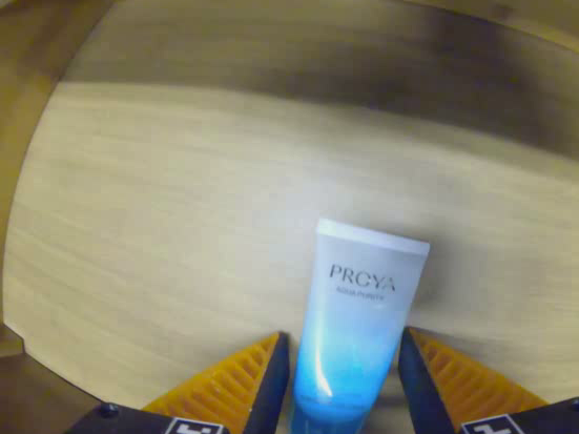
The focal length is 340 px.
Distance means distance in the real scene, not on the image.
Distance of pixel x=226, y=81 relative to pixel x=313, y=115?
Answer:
Approximately 5.2 cm
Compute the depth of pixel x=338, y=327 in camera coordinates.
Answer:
Approximately 10.9 cm
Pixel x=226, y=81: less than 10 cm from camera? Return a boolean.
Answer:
False
